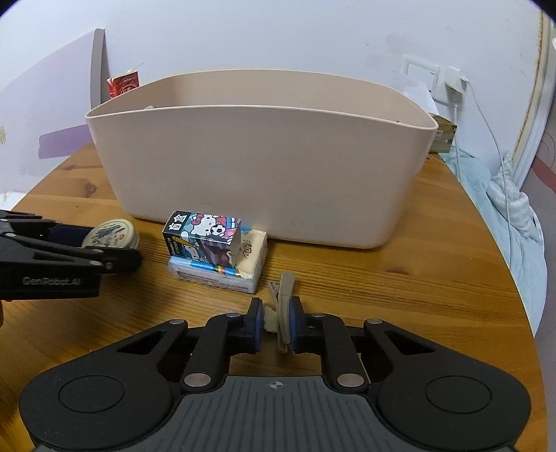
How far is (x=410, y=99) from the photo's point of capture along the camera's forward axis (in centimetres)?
20.6

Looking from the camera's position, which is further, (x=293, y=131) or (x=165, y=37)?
(x=165, y=37)

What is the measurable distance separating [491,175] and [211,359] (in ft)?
2.656

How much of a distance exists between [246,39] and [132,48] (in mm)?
326

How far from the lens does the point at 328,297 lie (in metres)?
0.185

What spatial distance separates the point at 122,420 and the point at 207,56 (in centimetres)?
66.8

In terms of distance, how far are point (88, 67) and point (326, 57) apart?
621mm

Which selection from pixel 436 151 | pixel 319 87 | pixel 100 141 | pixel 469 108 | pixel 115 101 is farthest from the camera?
pixel 469 108

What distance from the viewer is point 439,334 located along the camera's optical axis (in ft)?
0.521

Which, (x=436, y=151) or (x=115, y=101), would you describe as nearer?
(x=115, y=101)

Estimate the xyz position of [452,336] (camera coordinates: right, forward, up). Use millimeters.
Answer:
(136, 157, -71)

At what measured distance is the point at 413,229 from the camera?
9.56 inches

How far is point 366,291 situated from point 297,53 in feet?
1.727

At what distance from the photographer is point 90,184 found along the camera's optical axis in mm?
300

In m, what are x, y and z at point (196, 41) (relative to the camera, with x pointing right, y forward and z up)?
(-0.190, 0.454, 0.481)

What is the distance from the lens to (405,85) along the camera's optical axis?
394 millimetres

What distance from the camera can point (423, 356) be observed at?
0.061m

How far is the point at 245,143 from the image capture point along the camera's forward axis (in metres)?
0.148

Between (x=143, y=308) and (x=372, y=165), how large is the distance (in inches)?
7.31

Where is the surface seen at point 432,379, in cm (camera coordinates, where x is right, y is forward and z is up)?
(4.0, 5.1, -3.5)

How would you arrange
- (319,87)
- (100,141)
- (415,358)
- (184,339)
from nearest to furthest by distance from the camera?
(415,358), (184,339), (100,141), (319,87)

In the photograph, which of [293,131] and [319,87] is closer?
[293,131]

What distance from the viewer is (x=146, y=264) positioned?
0.200m
